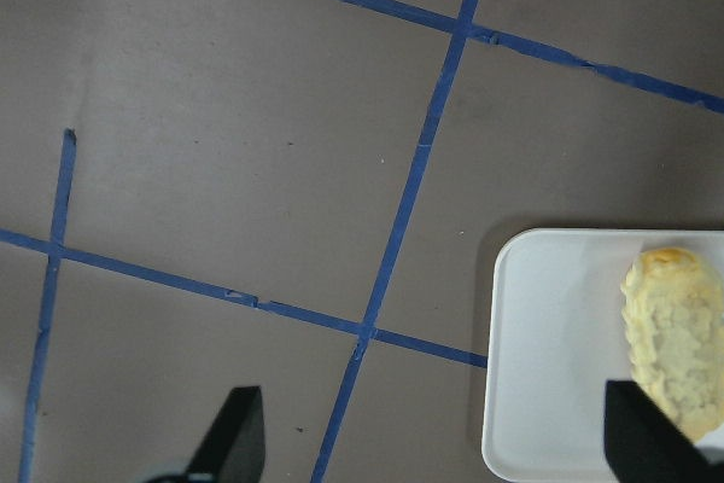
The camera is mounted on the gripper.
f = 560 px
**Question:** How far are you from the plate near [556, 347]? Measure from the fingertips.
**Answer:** 30.6 centimetres

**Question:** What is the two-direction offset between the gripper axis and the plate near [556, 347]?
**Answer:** right: 11.8 centimetres; down: 9.2 centimetres

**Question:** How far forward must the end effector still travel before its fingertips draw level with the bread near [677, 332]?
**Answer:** 22.2 centimetres

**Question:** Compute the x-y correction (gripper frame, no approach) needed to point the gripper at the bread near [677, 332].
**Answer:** right: 18.7 centimetres; down: 6.3 centimetres

